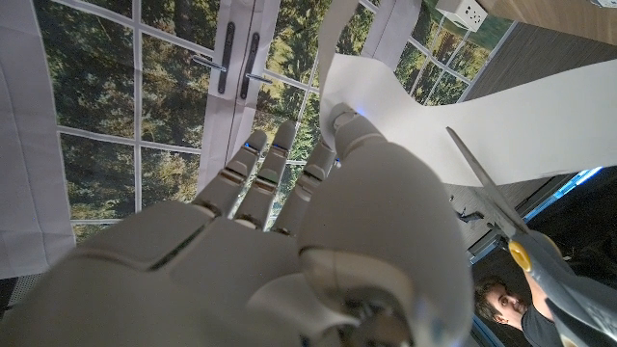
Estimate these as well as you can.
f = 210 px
The distance between the lens and the surface at [146, 90] is 406 mm.
In this photo, of the surface at [287, 90] and the surface at [416, 94], the one closer to the camera is the surface at [287, 90].
The surface at [204, 165] and the surface at [146, 90] sit about 176 mm from each other.
A string stretched from the surface at [359, 24] to the surface at [416, 94] would measure 362 mm.
As for the surface at [204, 165] and the surface at [502, 57], the farther away is the surface at [502, 57].
From the viewpoint of this photo, the surface at [359, 24] is 507 mm away.
Seen from the camera, the surface at [78, 92] lies at a depth of 373 mm.
